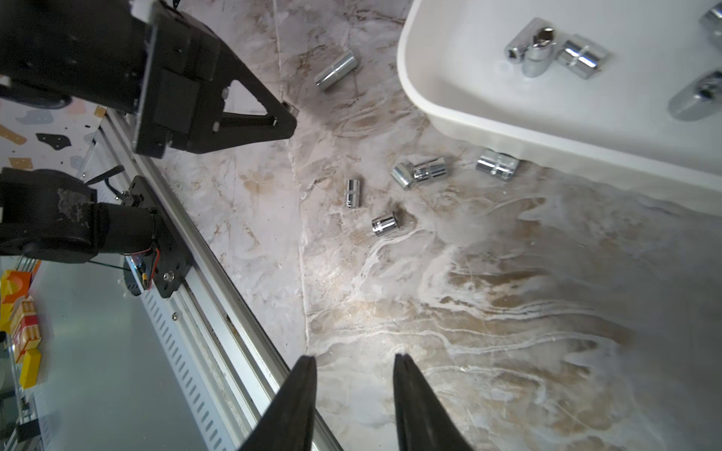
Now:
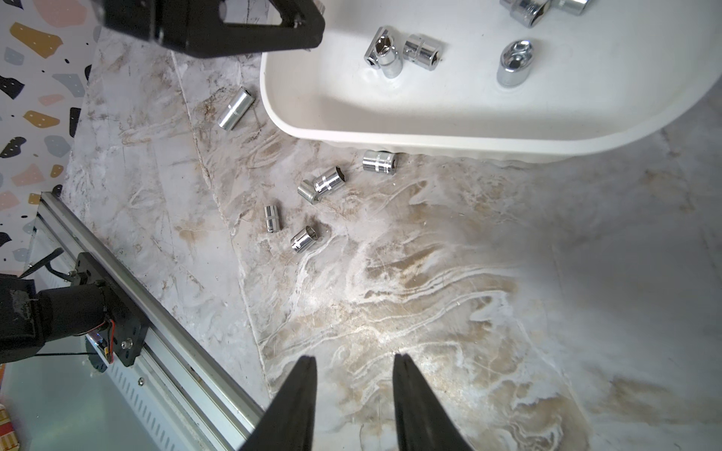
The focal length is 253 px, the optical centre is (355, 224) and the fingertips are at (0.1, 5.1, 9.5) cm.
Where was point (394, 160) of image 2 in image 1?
[517, 167]
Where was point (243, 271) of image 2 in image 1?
[306, 239]
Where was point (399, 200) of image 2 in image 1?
[506, 211]
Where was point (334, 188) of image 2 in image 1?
[434, 179]
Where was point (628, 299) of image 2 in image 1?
out of view
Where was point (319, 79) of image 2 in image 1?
[441, 59]
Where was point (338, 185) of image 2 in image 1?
[440, 177]
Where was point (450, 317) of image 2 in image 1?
[539, 350]
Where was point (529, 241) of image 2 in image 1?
[662, 296]
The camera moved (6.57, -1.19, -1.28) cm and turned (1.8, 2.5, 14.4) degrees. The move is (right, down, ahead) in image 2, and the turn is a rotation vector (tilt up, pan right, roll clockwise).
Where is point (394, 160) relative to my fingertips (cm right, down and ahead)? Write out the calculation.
Same point in image 1: (517, 167)
Lens distortion: small
Corrected for the turn = (517, 167) rotated by (-1.8, -2.5, -14.4) degrees = (483, 141)
Shift in x = 483 - 394 = 89 px
Pixels from centre = 483 - 355 = 128 px
Depth = (focal length * move right - pixels from centre * move ahead) / shift = (253 * 6.57 - 128 * (-1.28)) / 89 = (1662.21 - (-163.84)) / 89 = 1826.05 / 89 = 20.5 cm
Right of the camera ≈ 3.1 cm
Down from the camera ≈ -4.8 cm
Offset = (right, down, depth) - fingertips = (3.1, -4.8, 20.5) - (0.1, 5.1, 9.5) = (3.0, -9.9, 11.0) cm
Between the fingers? no
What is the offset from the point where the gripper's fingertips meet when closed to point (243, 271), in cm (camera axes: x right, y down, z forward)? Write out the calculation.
Same point in image 1: (306, 239)
Lens distortion: small
Corrected for the turn = (306, 239) rotated by (-1.8, -2.5, -14.4) degrees = (301, 260)
Shift in x = 301 - 243 = 58 px
Pixels from centre = 301 - 355 = -54 px
Depth = (focal length * move right - pixels from centre * move ahead) / shift = (253 * 6.57 - (-54) * (-1.28)) / 58 = (1662.21 - 69.12) / 58 = 1593.09 / 58 = 27.5 cm
Right of the camera ≈ -12.2 cm
Down from the camera ≈ 4.8 cm
Offset = (right, down, depth) - fingertips = (-12.2, 4.8, 27.5) - (0.1, 5.1, 9.5) = (-12.3, -0.3, 18.0) cm
Between the fingers? no
